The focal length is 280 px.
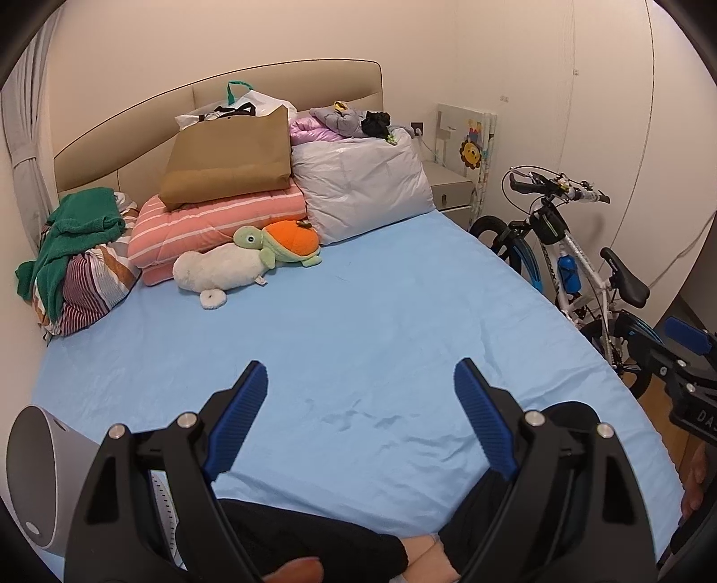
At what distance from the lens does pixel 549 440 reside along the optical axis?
0.204 ft

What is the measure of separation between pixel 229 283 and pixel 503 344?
2.327 feet

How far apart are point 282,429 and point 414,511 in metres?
0.272

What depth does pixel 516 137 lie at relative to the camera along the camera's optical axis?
110.3cm

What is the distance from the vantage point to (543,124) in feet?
3.014

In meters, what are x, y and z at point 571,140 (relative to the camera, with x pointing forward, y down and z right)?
(0.821, -0.678, 0.943)

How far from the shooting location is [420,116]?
4.555 ft

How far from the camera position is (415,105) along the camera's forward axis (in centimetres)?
132.2

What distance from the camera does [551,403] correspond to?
441mm

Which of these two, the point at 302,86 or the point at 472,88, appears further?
the point at 472,88

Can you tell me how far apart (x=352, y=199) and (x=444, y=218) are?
0.391 meters

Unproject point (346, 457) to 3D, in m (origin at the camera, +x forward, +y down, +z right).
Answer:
(0.409, 0.281, -0.024)

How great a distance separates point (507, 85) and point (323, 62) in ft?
3.050

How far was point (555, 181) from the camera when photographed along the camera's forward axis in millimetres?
616

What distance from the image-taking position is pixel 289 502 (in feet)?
1.118

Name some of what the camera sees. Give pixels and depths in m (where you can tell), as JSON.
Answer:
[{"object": "brown paper bag", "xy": [229, 157], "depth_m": 0.697}, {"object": "striped pink quilt", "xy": [215, 224], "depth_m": 0.715}, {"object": "light blue sheet", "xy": [359, 323], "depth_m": 0.634}, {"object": "green cloth", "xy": [72, 233]}, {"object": "grey pillow", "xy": [363, 189], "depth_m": 0.818}, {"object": "white cylindrical bin", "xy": [43, 471]}]

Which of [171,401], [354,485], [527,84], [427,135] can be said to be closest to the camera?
[354,485]

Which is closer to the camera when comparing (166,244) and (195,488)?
(195,488)
